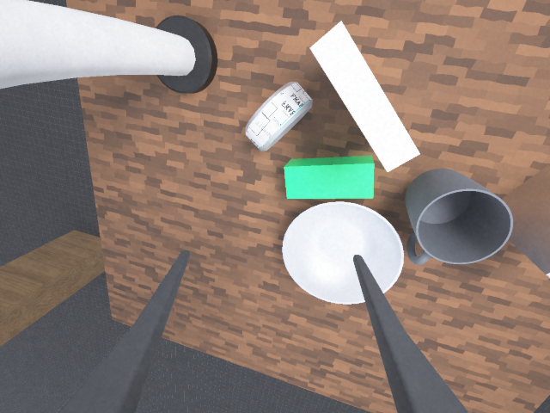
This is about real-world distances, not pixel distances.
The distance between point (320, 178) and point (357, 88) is 16cm.
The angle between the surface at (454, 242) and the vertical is 2 degrees.
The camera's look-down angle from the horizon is 63 degrees.
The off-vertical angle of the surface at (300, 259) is 41 degrees.
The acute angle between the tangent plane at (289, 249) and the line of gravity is 27 degrees.
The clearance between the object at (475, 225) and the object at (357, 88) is 7cm.
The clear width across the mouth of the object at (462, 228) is 8cm.
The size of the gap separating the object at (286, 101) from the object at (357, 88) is 3cm.
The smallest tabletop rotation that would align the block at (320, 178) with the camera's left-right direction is 6 degrees.
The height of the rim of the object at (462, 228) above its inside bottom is 9cm.
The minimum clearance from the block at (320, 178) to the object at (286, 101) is 3cm.
